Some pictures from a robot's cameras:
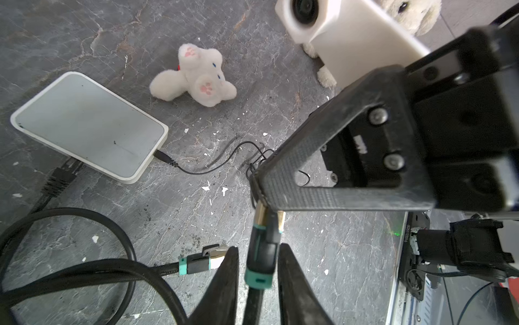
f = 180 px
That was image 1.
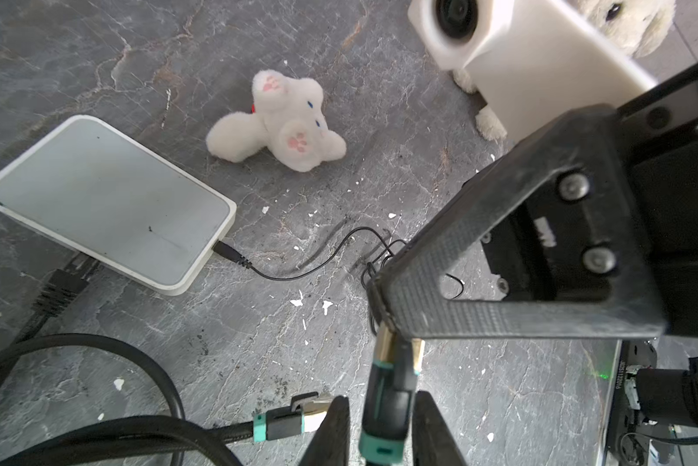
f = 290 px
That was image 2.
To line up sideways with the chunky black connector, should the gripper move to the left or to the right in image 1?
left
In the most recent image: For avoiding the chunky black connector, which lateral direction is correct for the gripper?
right
